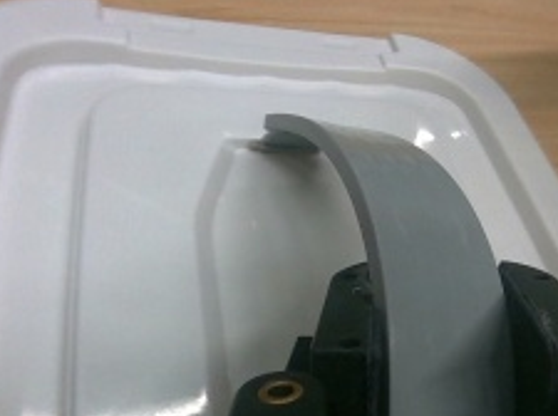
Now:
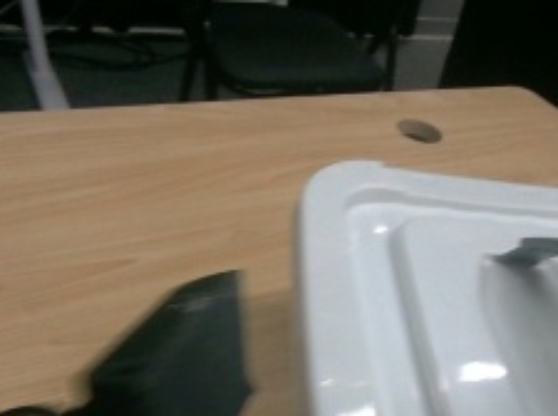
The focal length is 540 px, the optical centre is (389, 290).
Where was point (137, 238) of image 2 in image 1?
out of view
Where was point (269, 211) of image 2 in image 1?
out of view
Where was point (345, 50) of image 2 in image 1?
out of view
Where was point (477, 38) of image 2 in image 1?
out of view
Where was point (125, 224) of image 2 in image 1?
out of view
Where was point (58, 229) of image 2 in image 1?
out of view
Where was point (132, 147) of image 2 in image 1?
out of view
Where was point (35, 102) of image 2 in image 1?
out of view
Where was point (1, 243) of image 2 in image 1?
out of view
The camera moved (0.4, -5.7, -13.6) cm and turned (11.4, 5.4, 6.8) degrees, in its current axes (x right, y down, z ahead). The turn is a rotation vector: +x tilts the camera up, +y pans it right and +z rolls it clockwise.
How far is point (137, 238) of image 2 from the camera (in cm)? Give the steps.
In image 1: out of view, so can't triangulate
Depth by eye ≈ 35.7 cm
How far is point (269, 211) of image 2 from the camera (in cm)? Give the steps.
In image 1: out of view, so can't triangulate
Depth by eye ≈ 41.1 cm
